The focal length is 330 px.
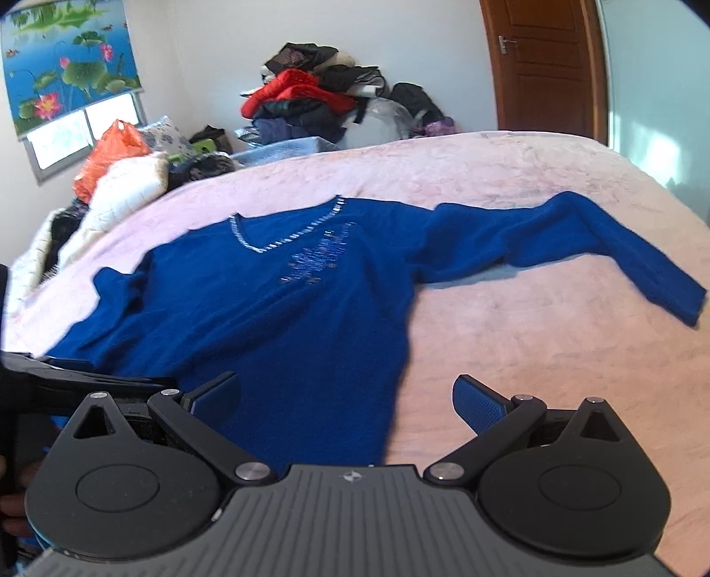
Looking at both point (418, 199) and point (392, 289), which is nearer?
point (392, 289)

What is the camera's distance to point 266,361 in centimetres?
24.5

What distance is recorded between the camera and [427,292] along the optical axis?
0.277 m

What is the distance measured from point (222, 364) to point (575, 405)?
25.5 centimetres

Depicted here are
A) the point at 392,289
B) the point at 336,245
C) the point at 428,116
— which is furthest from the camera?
the point at 428,116

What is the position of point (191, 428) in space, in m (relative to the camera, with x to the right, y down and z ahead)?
(-0.039, 0.031, 0.069)

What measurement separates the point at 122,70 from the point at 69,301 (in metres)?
2.667

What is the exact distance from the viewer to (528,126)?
1884 mm

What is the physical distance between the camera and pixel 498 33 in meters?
1.525

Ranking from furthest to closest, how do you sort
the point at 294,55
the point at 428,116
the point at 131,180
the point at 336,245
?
the point at 428,116 > the point at 294,55 > the point at 131,180 > the point at 336,245

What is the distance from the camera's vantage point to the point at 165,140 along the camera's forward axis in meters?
2.028

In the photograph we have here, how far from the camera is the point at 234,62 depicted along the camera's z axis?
2.168m

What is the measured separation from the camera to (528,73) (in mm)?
1638

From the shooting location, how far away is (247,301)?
0.318m

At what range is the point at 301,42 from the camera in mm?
1955

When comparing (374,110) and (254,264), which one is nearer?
(254,264)

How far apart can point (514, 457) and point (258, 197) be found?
63.3cm

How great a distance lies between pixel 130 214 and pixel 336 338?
0.920 m

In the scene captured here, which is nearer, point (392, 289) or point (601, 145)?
point (392, 289)

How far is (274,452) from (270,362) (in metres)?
0.079

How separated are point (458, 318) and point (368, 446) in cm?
12.2

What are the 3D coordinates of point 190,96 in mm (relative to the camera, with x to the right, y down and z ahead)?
(-1539, -1911, 2460)

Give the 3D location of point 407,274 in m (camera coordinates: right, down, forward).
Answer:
(0.047, -0.021, 0.288)
